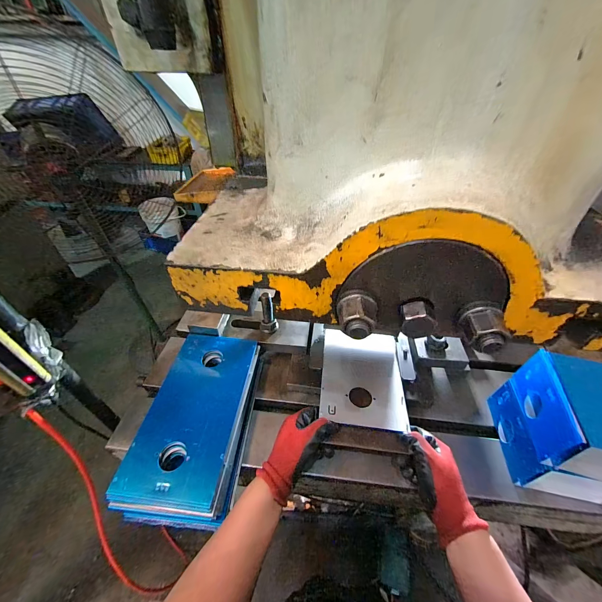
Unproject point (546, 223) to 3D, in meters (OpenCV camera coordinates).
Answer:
(0.211, -0.067, 0.236)

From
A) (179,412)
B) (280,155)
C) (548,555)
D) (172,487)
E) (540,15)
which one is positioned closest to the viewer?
(540,15)

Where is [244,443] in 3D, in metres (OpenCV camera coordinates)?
(-0.098, 0.247, 0.474)

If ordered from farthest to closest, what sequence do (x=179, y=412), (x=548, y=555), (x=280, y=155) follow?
(x=548, y=555)
(x=179, y=412)
(x=280, y=155)

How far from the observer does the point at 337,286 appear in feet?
0.814

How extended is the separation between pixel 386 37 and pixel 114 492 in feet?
1.825

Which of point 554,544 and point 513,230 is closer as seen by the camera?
point 513,230

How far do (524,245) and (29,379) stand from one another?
22.32 inches

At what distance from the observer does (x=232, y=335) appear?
0.580 meters

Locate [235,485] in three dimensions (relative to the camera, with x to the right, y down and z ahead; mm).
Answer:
(-103, 291, 430)

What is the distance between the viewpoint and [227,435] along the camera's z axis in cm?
43.2

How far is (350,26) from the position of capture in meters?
0.171

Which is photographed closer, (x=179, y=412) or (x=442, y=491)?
(x=442, y=491)

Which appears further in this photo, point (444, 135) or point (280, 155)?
point (280, 155)

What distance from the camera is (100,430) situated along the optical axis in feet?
2.001

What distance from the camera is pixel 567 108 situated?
18.4 cm

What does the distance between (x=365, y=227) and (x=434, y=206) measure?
0.049 metres

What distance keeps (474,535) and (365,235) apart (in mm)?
393

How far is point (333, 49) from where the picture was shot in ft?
0.593

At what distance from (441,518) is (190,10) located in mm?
679

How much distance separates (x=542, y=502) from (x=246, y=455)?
1.553 ft

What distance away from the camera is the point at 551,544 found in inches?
40.67

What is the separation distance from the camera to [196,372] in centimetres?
51.3
